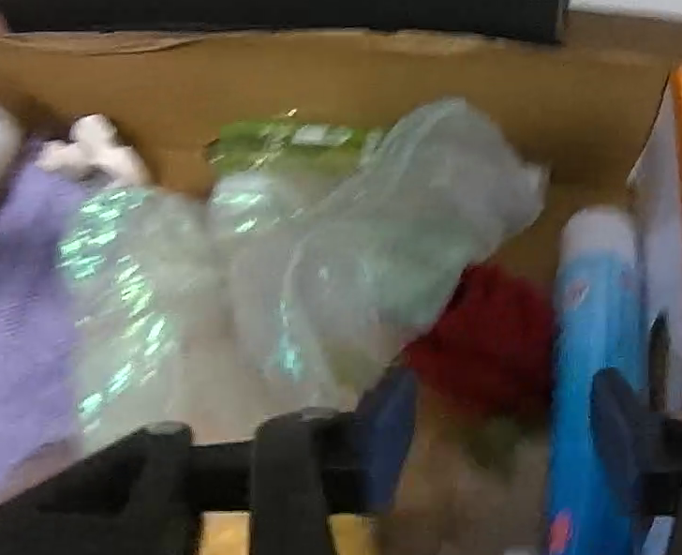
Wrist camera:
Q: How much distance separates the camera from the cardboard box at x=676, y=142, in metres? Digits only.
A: 0.194
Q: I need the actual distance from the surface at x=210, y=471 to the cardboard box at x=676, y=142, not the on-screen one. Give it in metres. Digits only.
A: 0.172
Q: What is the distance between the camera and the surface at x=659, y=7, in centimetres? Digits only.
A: 31.3
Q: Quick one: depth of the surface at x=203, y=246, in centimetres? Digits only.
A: 18.1
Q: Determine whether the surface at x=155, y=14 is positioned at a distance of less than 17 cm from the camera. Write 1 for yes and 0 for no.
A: 0
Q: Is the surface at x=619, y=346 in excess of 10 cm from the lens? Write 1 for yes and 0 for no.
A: 1
